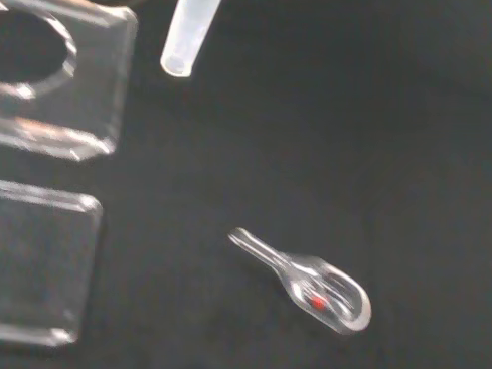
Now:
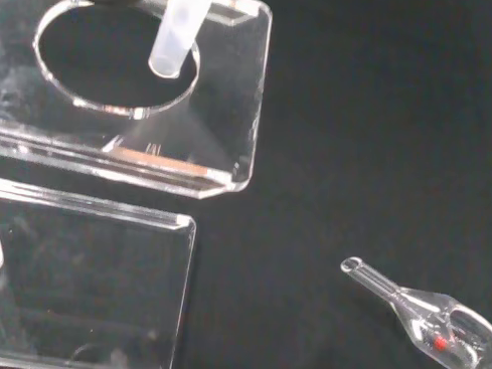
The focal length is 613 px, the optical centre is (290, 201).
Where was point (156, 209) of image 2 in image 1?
[64, 193]
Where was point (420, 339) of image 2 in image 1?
[300, 298]
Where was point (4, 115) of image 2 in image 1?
out of view
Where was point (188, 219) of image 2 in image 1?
[93, 200]
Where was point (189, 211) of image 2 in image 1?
[93, 193]
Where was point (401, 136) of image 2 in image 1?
[290, 130]
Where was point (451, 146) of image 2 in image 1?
[334, 138]
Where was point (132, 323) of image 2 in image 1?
[41, 290]
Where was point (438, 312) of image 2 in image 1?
[314, 275]
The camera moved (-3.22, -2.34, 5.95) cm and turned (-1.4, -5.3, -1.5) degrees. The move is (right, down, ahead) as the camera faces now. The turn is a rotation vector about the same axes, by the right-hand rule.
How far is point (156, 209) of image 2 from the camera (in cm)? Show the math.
Same point in image 1: (64, 193)
Lens distortion: small
Corrected for the turn = (64, 193) rotated by (1.4, 5.3, 1.5) degrees = (127, 173)
Parallax in y = 173 - 209 = -36 px
Pixels from centre = 173 - 201 = -28 px
Depth = (focal length × move down - pixels from centre × move ahead) / parallax = (613 × (-2.34) - (-28) × 5.95) / (-36) = (-1434.42 - (-166.6)) / (-36) = -1267.82 / (-36) = 35.2 cm
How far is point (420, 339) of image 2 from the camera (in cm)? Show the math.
Same point in image 1: (300, 298)
Lens distortion: small
Corrected for the turn = (300, 298) rotated by (1.4, 5.3, 1.5) degrees = (354, 284)
Parallax in x = 354 - 420 = -66 px
Pixels from centre = 354 - 290 = 64 px
Depth = (focal length × move right - pixels from centre × move ahead) / parallax = (613 × (-3.22) - 64 × 5.95) / (-66) = (-1973.86 - 380.8) / (-66) = -2354.66 / (-66) = 35.7 cm
